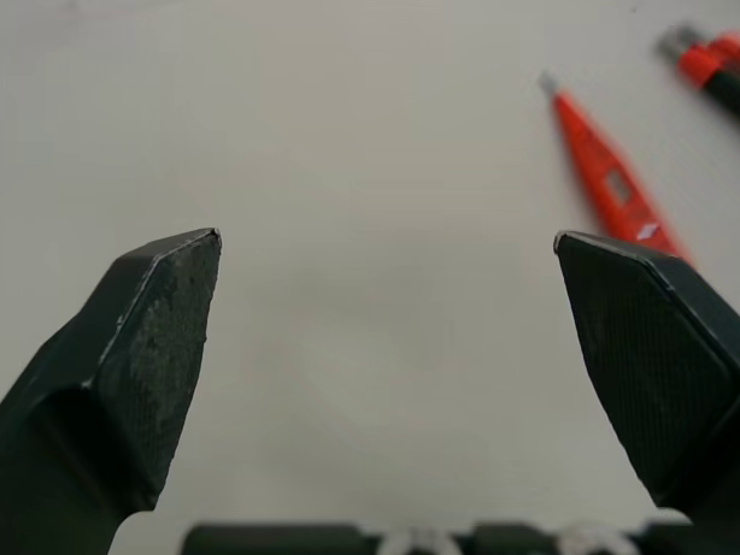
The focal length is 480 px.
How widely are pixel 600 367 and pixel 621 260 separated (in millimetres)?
19

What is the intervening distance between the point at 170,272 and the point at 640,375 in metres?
0.073

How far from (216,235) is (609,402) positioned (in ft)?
0.264

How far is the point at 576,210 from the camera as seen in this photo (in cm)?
19.6

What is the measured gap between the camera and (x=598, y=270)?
0.270 feet

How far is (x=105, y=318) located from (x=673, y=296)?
0.250 feet

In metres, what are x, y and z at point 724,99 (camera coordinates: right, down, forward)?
(0.178, -0.089, 0.231)

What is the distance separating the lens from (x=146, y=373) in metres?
0.063

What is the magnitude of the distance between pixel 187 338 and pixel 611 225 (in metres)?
0.172

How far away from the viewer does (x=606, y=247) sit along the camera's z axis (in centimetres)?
8.0

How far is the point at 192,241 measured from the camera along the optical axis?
83mm

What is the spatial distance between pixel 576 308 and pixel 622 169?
14.6cm

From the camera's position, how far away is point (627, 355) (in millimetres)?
72

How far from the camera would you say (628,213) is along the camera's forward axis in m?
0.189

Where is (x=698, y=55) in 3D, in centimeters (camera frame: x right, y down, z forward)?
(17.7, -12.0, 24.9)

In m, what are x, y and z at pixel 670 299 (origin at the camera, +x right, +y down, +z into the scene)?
(0.041, 0.003, 0.064)

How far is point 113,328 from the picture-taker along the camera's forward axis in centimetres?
5.8

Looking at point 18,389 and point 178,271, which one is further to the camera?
point 178,271

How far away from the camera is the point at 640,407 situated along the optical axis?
69 millimetres

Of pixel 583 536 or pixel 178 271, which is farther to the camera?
pixel 178 271
